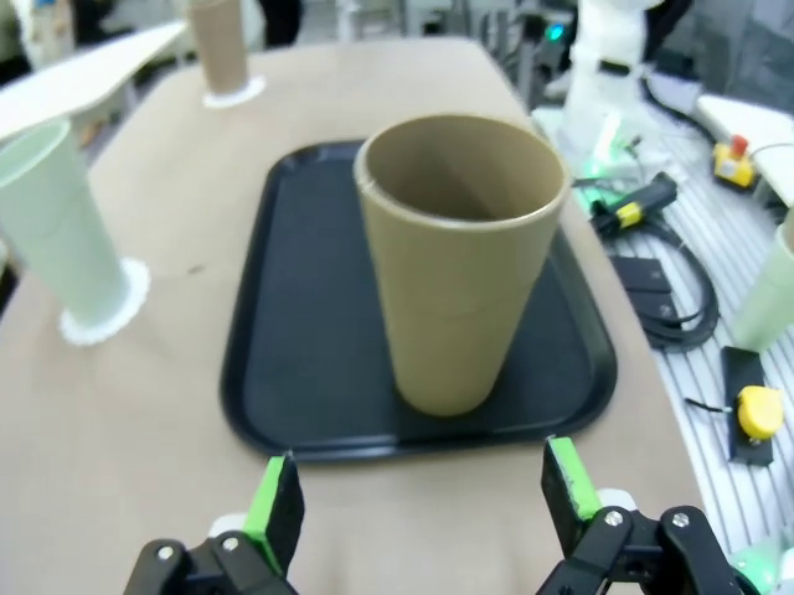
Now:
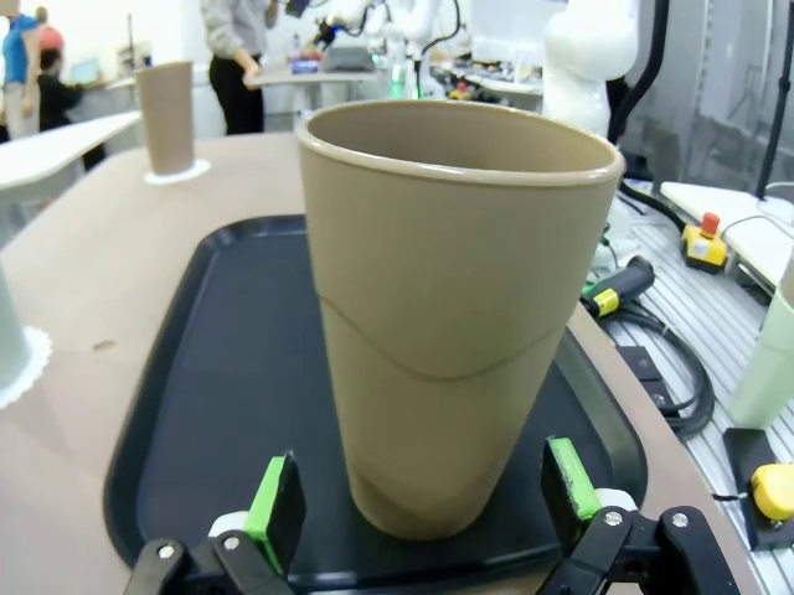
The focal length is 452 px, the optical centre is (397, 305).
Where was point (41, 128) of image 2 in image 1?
[77, 43]
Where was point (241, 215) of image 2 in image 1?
[302, 139]
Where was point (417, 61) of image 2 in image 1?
out of view
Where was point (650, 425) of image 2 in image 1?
[630, 341]
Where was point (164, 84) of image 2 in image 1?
[217, 18]
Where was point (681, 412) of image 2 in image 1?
[684, 324]
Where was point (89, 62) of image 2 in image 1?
out of view
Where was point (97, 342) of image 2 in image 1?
[190, 267]
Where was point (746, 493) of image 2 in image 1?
[731, 408]
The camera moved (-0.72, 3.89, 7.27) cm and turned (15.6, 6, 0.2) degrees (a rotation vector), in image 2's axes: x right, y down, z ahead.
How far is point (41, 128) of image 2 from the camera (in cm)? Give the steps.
In image 1: (77, 43)
Lens distortion: too large to triangulate
Depth by eye ≈ 236.8 cm
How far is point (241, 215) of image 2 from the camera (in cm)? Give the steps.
In image 1: (302, 139)
Lens distortion: too large to triangulate
Depth by eye ≈ 44.7 cm
